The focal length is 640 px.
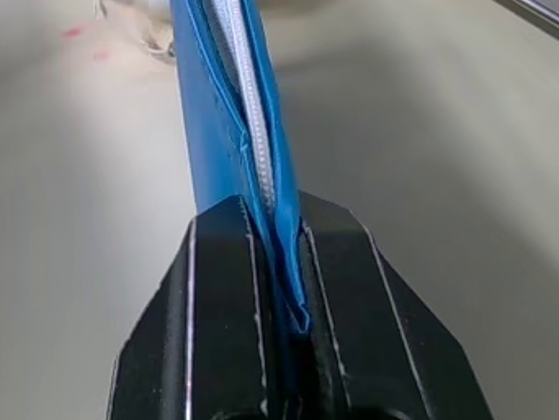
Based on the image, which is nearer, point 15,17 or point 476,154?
point 476,154

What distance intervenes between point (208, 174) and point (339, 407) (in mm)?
56

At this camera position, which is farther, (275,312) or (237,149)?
(237,149)

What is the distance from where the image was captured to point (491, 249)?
16.5 centimetres

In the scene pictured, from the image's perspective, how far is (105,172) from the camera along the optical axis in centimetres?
21.3

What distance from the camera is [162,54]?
0.830 ft

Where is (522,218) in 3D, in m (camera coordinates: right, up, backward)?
(0.061, -0.002, -0.170)

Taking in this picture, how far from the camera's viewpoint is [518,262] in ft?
0.53

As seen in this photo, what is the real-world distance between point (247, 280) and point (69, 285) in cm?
12.8

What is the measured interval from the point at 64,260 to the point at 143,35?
0.11 m

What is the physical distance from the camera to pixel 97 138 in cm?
22.6

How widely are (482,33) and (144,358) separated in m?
0.19

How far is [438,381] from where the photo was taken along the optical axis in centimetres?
6.5

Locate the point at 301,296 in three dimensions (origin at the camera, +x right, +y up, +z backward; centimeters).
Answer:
(0.2, -0.9, -7.2)

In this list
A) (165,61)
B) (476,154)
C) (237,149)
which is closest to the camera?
(237,149)

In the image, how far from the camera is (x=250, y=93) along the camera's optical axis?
3.87 inches

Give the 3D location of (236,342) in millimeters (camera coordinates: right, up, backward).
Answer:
(-4, -13, -64)

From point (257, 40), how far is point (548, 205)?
0.326ft

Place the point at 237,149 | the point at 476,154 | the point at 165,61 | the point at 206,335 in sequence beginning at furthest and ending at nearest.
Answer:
1. the point at 165,61
2. the point at 476,154
3. the point at 237,149
4. the point at 206,335

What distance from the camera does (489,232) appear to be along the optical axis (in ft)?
0.55

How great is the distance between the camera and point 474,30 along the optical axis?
0.22 meters

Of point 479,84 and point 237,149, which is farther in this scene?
point 479,84

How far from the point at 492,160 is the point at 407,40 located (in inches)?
2.55
